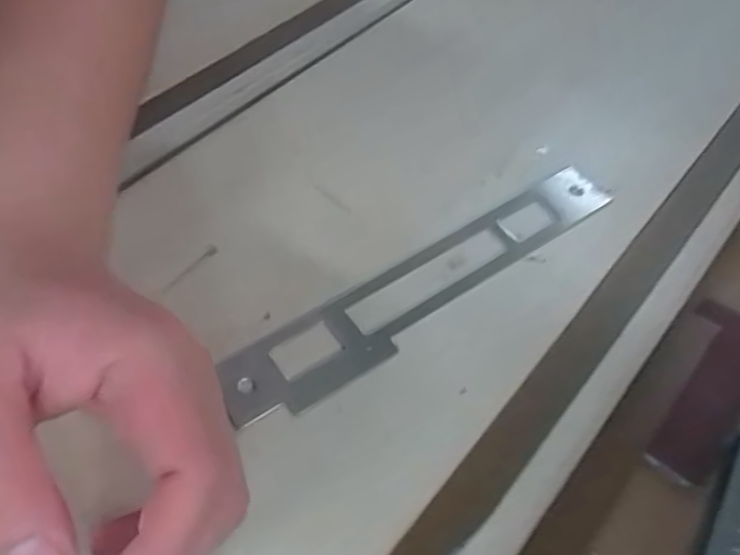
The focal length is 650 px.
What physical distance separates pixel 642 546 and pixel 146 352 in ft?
0.698

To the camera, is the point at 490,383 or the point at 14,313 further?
the point at 490,383

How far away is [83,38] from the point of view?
0.287 m

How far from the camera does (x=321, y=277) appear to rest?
300mm

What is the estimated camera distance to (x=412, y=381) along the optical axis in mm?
267

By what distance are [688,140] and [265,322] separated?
10.21 inches

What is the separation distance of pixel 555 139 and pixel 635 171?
0.049m

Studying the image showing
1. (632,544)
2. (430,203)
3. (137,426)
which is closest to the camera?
(137,426)

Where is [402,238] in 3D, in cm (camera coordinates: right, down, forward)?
(1.6, -1.9, 31.8)

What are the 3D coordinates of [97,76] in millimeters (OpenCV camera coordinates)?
(-119, -88, 283)

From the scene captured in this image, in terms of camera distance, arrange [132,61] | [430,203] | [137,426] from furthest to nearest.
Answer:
1. [430,203]
2. [132,61]
3. [137,426]

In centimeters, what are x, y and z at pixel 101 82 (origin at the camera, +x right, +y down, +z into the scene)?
(-11.8, -8.5, 28.3)

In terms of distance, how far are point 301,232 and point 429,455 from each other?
12.7 centimetres

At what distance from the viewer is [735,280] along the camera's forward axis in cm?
42.8

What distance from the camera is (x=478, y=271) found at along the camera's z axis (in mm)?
306

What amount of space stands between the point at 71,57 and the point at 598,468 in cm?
29.2

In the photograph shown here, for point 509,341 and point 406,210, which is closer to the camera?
point 509,341

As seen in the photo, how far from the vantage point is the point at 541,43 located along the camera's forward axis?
18.12 inches

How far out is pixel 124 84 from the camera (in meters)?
0.293

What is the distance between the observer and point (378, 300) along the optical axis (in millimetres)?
293

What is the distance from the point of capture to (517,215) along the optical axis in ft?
1.084

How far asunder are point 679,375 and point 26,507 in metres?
0.277

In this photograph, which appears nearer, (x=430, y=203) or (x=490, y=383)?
(x=490, y=383)
